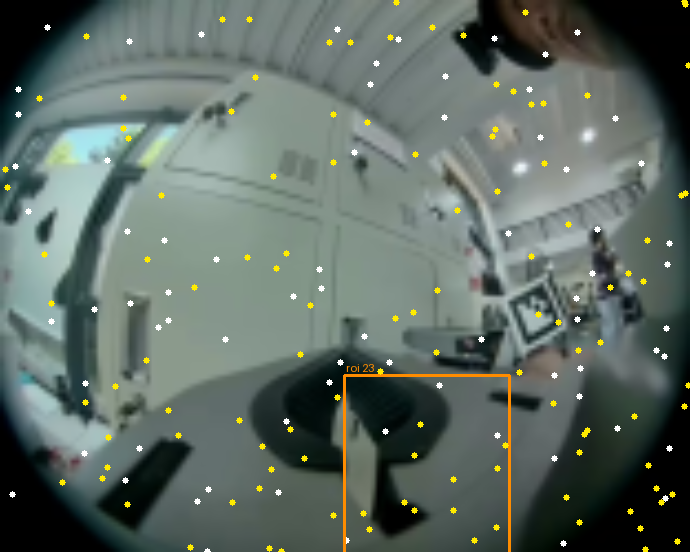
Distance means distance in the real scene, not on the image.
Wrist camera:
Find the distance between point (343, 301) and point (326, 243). 0.095 meters
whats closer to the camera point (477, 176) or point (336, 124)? Point (336, 124)
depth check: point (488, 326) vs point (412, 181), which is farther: Point (412, 181)
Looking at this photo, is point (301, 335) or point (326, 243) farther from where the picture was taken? Point (326, 243)
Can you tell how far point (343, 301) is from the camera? 0.248 meters
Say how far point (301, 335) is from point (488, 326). 0.233 meters
